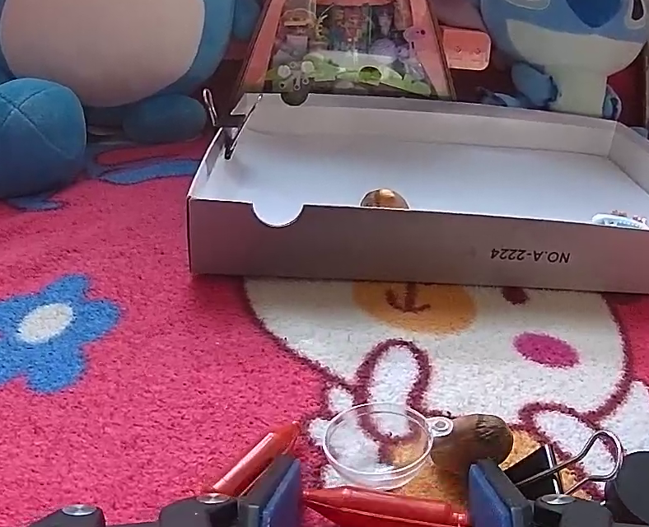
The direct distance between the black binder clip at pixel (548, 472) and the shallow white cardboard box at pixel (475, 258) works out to 0.13 m.
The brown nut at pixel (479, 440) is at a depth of 0.16 m.
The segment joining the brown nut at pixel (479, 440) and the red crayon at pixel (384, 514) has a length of 0.04 m.
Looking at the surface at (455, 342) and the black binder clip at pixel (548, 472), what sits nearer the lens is the black binder clip at pixel (548, 472).
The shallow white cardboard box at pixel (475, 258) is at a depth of 0.26 m.
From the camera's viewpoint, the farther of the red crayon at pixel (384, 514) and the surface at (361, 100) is the surface at (361, 100).
